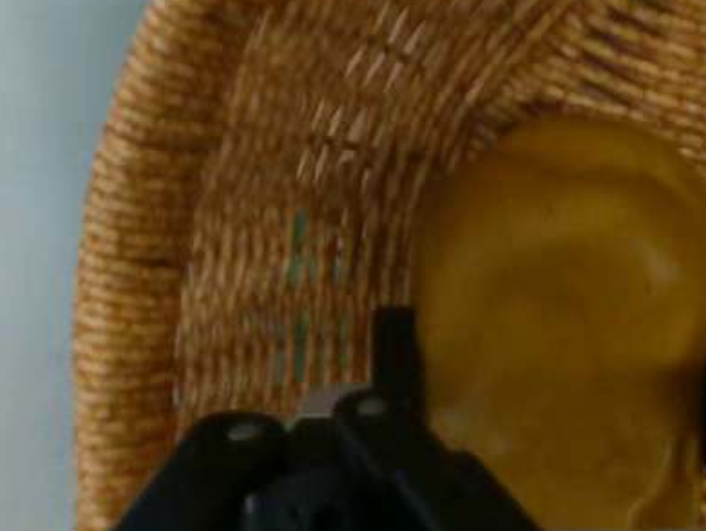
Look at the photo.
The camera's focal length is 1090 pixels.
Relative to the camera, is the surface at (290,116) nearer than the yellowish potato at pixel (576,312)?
nope
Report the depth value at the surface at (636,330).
Estimated at 16.8 centimetres.
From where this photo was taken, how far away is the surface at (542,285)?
I'd say 17.1 centimetres.
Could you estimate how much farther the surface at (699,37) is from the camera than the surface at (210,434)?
6.6 centimetres.
